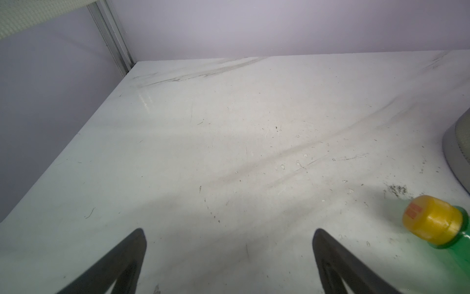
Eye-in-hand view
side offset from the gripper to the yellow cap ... right by 14 cm
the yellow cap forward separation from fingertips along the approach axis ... 2 cm
